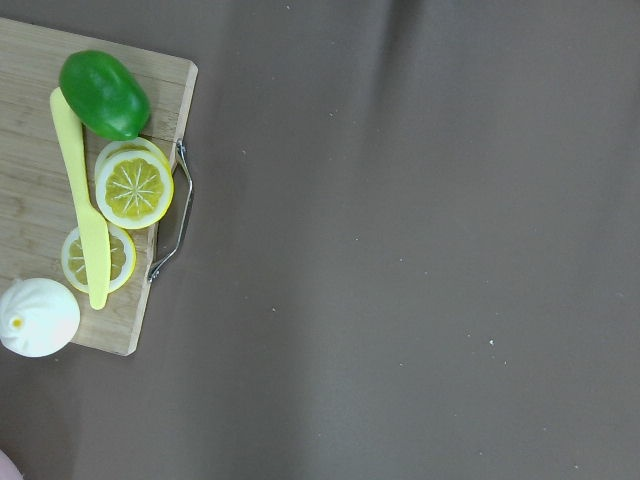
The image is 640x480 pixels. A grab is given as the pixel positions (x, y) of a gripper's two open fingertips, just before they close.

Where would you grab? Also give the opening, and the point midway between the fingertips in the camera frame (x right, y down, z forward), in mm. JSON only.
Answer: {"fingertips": [[79, 128], [151, 72]], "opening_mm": 70, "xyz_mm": [-155, -104, 347]}

